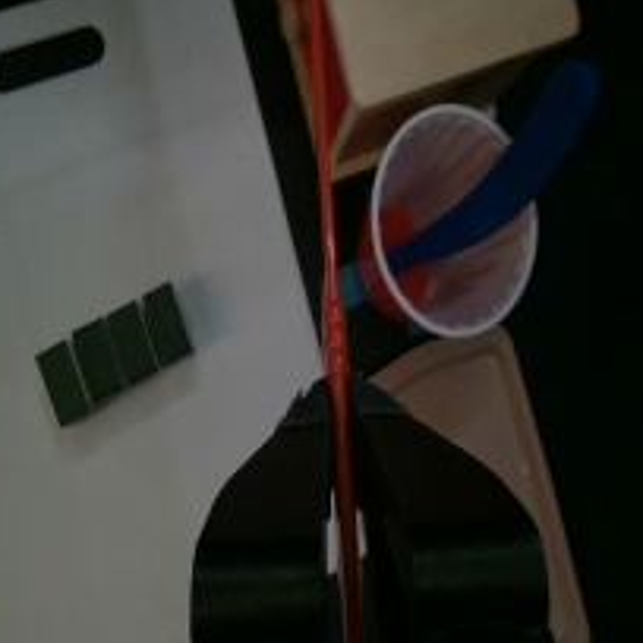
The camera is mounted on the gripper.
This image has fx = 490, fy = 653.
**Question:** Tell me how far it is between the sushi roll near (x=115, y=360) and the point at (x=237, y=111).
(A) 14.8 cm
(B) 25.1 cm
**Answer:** (A) 14.8 cm

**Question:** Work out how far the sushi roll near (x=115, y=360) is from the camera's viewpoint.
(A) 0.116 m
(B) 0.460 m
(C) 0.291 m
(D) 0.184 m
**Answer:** (C) 0.291 m

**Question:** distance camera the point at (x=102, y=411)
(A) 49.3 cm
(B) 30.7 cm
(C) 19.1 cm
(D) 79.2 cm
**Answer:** (B) 30.7 cm

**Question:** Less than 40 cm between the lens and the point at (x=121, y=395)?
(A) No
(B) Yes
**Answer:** (B) Yes

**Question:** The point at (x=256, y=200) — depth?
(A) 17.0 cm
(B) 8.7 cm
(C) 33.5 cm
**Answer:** (C) 33.5 cm

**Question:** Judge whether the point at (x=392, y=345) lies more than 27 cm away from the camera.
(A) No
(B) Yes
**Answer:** (B) Yes

